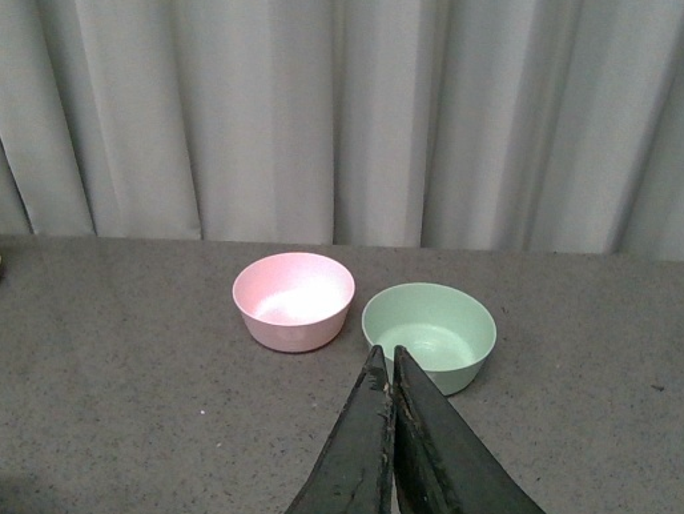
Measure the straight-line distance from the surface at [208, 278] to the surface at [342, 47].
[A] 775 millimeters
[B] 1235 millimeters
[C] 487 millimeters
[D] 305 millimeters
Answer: D
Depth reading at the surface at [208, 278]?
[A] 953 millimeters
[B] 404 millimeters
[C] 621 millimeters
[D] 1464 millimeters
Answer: C
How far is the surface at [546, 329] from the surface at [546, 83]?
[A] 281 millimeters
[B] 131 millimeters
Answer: A
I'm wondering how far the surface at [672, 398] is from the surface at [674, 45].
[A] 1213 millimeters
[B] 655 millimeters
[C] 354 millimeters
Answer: C
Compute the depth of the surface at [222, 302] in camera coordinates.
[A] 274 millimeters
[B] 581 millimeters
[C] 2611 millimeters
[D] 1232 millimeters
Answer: B
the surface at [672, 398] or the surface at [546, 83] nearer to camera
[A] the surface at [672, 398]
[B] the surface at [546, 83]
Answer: A
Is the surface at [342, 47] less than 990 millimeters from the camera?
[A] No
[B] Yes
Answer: B
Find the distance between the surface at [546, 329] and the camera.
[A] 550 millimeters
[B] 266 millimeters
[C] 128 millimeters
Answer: A
